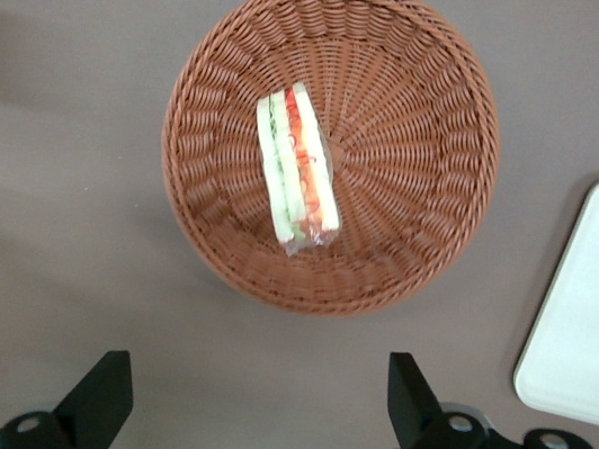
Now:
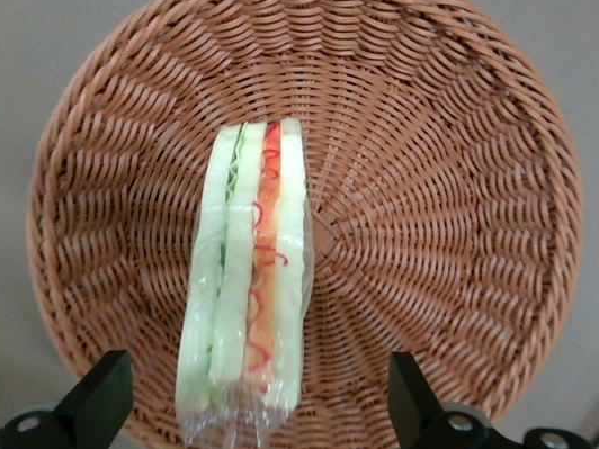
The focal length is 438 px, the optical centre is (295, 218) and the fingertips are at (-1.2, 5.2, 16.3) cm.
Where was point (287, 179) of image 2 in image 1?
[304, 115]
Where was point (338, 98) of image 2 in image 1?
[324, 63]
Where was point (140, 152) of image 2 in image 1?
[213, 130]
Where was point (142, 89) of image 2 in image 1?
[207, 91]
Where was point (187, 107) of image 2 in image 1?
[233, 95]
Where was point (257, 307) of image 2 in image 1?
[305, 185]
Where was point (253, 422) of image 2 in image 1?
[319, 240]
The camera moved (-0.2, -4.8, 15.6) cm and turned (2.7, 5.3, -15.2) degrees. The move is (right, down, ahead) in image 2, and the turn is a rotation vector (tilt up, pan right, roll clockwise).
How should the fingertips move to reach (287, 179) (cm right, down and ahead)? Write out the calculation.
In image 1: (304, 115)
Lens distortion: small
With the camera's turn undone = (304, 115) rotated by (-2.7, -5.3, 15.2) degrees = (288, 137)
Parallax in y = 137 - 179 = -42 px
Pixels from centre = 137 - 218 = -81 px
Depth = (focal length · move down - pixels from centre · move ahead) / parallax = (438 · (-4.8) - (-81) · 15.6) / (-42) = (-2102.4 - (-1263.6)) / (-42) = -838.8 / (-42) = 20.0 cm
Right of the camera = (x - centre x) · depth / focal length = (287 - 295) · 20.0 / 438 = -0.4 cm
Down from the camera = (y - centre y) · depth / focal length = (179 - 218) · 20.0 / 438 = -1.8 cm
Offset = (right, down, depth) - fingertips = (-0.4, -1.8, 20.0) - (-1.2, 5.2, 16.3) = (0.8, -7.0, 3.7) cm
Between the fingers? no
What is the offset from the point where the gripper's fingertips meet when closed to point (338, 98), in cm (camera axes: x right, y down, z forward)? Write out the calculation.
In image 1: (324, 63)
Lens distortion: small
With the camera's turn undone = (324, 63) rotated by (-2.7, -5.3, 15.2) degrees = (320, 94)
Parallax in x = 320 - 338 = -18 px
Pixels from centre = 320 - 295 = 25 px
Depth = (focal length · move right - pixels from centre · move ahead) / parallax = (438 · (-0.2) - 25 · 15.6) / (-18) = (-87.6 - 390) / (-18) = -477.6 / (-18) = 26.5 cm
Right of the camera = (x - centre x) · depth / focal length = (338 - 295) · 26.5 / 438 = 2.6 cm
Down from the camera = (y - centre y) · depth / focal length = (98 - 218) · 26.5 / 438 = -7.3 cm
Offset = (right, down, depth) - fingertips = (2.6, -7.3, 26.5) - (-1.2, 5.2, 16.3) = (3.8, -12.5, 10.2) cm
Between the fingers? no
